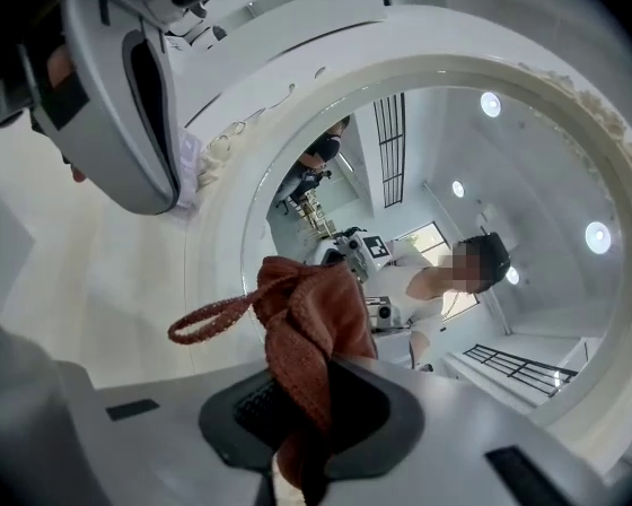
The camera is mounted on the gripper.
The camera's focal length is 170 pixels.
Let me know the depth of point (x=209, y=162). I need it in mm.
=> 241 mm
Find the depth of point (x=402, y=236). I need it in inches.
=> 231.8 in
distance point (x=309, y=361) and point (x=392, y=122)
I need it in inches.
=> 189.6 in
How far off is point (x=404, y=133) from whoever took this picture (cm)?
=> 358.5 cm
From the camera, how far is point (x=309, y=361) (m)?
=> 0.076 m
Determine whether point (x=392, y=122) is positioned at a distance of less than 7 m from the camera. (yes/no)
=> yes
